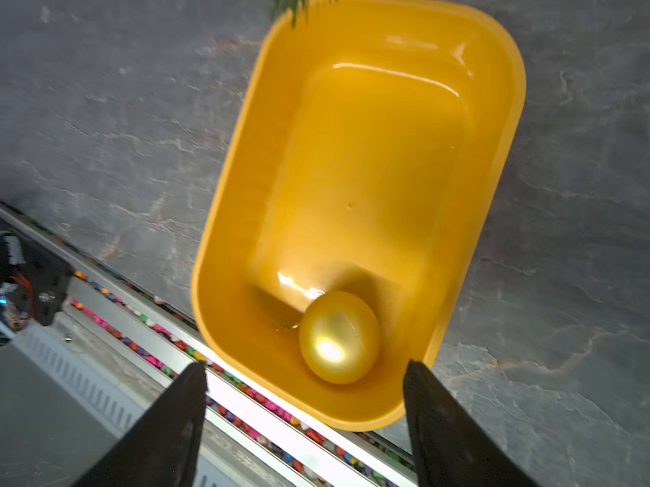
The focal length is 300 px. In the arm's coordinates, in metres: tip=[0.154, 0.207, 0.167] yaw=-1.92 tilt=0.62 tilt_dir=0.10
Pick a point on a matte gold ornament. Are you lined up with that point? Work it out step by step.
Matte gold ornament: at (338, 338)
Where the gripper would land if it went straight down: (357, 304)
Gap right in the picture ≈ -0.011 m
Gap up in the picture ≈ -0.020 m
Picture right, in the arm's axes = (cos(yaw), sin(yaw)) = (cos(-1.92), sin(-1.92)) = (-0.342, -0.940)
Picture up, in the arm's axes = (-sin(yaw), cos(yaw)) = (0.940, -0.342)
Move = gap right * picture right + gap up * picture up = -0.011 * (-0.342, -0.940) + (-0.020) * (0.940, -0.342) = (-0.015, 0.017) m
New position = tip + move = (0.154, 0.207) + (-0.015, 0.017) = (0.139, 0.224) m
Distance to move = sqrt((-0.015)^2 + 0.017^2) = 0.023 m
Lined up (within 0.02 m)? 0.023 >= 0.02, so no
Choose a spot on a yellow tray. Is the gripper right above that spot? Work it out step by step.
Yellow tray: at (223, 208)
Where the gripper would land if it went straight down: (357, 304)
Gap right in the picture ≈ -0.094 m
Gap up in the picture ≈ 0.063 m
Picture right, in the arm's axes = (cos(yaw), sin(yaw)) = (cos(-1.92), sin(-1.92)) = (-0.342, -0.940)
Picture up, in the arm's axes = (-sin(yaw), cos(yaw)) = (0.940, -0.342)
Move = gap right * picture right + gap up * picture up = -0.094 * (-0.342, -0.940) + 0.063 * (0.940, -0.342) = (0.091, 0.067) m
New position = tip + move = (0.154, 0.207) + (0.091, 0.067) = (0.245, 0.274) m
Distance to move = sqrt(0.091^2 + 0.067^2) = 0.113 m
Lined up (within 0.02 m)? 0.113 >= 0.02, so no
